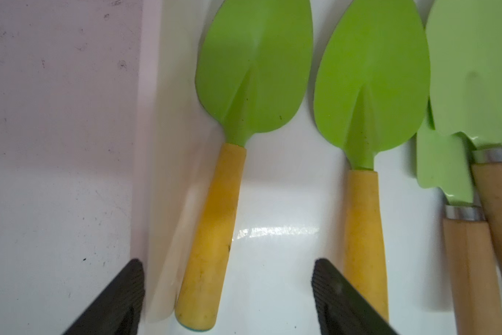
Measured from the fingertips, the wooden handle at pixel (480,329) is seventeen centimetres away.
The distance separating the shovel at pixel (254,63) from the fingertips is eleven centimetres.
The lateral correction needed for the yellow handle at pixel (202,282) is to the left.
